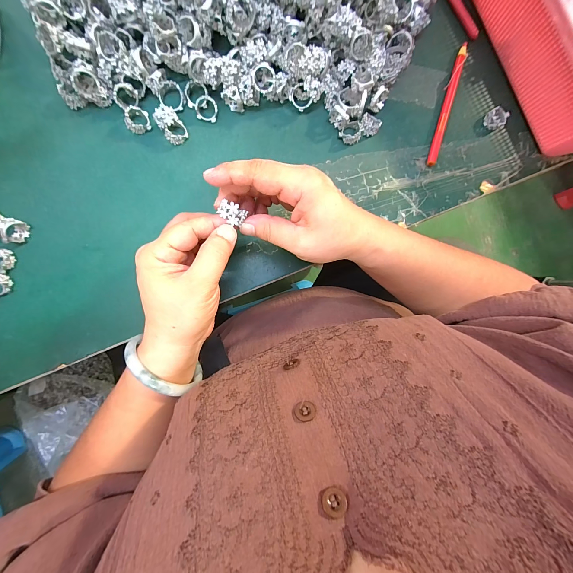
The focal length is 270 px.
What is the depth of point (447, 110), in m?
0.289
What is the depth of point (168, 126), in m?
0.254
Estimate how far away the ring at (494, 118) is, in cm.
30.3
